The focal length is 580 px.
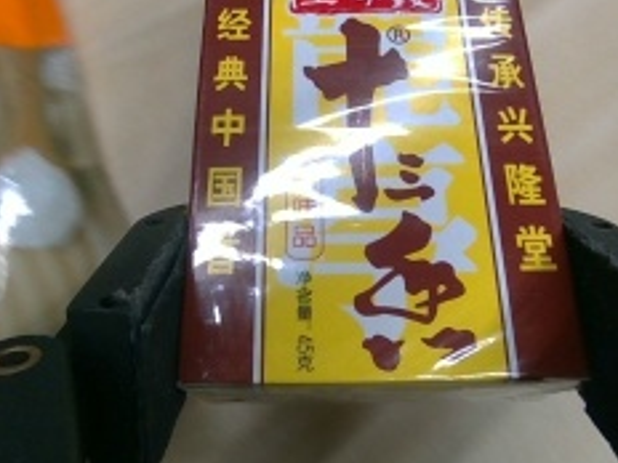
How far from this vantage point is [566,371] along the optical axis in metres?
0.073

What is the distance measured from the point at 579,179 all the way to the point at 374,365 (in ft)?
0.387

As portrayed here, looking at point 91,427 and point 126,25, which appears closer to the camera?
point 91,427

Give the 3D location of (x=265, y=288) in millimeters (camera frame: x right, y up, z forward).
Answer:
(-6, -8, 77)

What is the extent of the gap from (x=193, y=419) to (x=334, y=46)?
0.095m

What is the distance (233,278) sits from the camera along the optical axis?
0.256 feet

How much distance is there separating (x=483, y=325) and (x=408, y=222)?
0.017 m

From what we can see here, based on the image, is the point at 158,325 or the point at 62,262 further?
the point at 62,262

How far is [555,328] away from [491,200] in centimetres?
1.9

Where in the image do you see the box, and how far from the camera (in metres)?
(374,145), 0.084 metres

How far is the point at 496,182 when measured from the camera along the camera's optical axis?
8.2 centimetres

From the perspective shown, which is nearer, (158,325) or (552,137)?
(158,325)

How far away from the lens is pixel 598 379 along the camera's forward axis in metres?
0.077

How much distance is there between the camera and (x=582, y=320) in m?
0.078

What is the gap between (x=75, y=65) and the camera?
172mm

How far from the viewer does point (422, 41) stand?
0.091m

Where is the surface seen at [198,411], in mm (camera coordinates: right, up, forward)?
(-26, -43, 141)

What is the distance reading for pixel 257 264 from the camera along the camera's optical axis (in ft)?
0.257
